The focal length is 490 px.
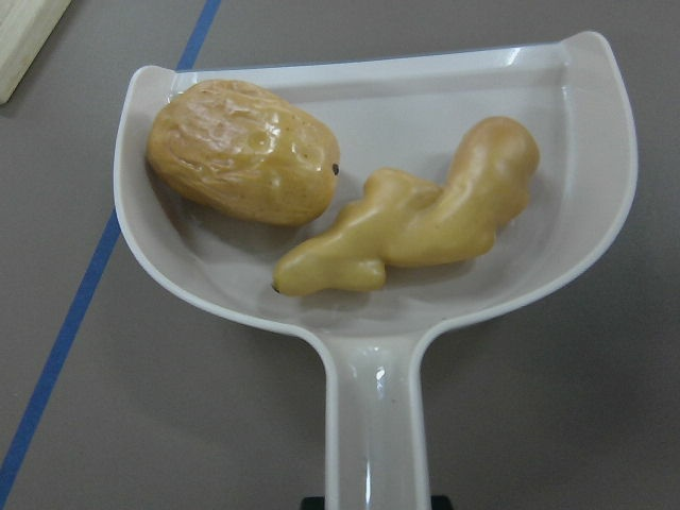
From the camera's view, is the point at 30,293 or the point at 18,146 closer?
the point at 30,293

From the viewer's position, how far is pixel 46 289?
27.9 centimetres

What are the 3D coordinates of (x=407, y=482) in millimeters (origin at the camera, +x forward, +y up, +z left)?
(161, -73, -22)

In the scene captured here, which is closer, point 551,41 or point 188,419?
point 188,419

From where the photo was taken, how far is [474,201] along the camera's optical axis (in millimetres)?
220

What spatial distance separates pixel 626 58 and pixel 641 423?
0.204 metres

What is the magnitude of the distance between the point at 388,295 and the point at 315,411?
0.068 metres

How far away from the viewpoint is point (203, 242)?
25.3 cm

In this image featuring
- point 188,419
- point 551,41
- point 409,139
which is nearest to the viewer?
point 188,419

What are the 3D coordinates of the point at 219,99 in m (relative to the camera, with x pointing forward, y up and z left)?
(0.226, 0.073, 0.055)

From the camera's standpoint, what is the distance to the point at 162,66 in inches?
12.55

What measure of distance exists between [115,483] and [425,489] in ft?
0.537

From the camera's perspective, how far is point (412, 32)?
0.304 metres

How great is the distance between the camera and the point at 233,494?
0.237 metres

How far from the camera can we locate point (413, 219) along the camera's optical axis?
0.219 meters

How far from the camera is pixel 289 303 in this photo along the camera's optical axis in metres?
0.241

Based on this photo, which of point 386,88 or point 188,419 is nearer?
point 188,419

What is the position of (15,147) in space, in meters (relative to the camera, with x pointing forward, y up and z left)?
(0.311, 0.070, 0.205)

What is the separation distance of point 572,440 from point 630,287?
0.269ft

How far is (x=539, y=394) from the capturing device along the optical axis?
237mm

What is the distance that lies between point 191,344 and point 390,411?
0.133 m

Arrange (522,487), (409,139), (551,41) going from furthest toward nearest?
(551,41) → (409,139) → (522,487)

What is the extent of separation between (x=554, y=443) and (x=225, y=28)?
0.308 meters
